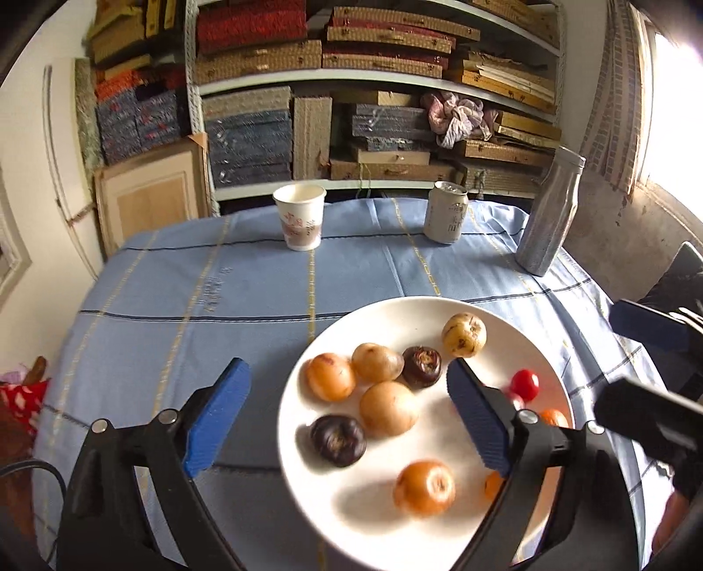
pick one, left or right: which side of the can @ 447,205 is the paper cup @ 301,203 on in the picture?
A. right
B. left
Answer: B. left
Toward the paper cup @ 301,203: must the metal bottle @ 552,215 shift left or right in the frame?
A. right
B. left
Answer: B. left
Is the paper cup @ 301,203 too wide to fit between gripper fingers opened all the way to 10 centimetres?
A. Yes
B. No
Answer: B. No
